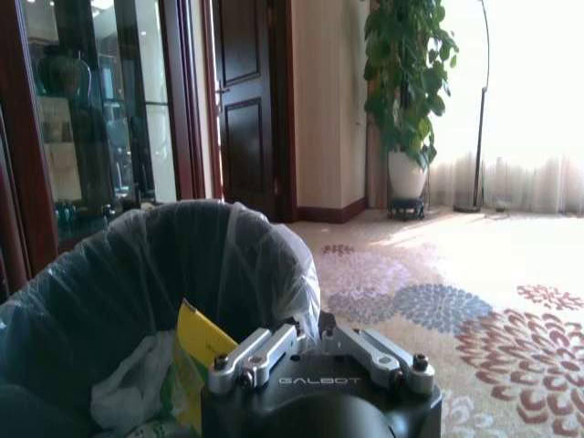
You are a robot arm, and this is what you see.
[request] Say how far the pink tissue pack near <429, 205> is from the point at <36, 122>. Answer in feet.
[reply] not visible
[request] I'm wondering how far the white plastic bag near <128, 393> is from the point at <326, 29>. Answer in feet.
[reply] approx. 8.0 feet
[request] Judging by depth only, is the point at <425, 201> nearer to the viewer than the point at <328, 236>? Return a boolean.
[reply] false
[request] Find the bin and give the pixel.
[reply] <182, 265>
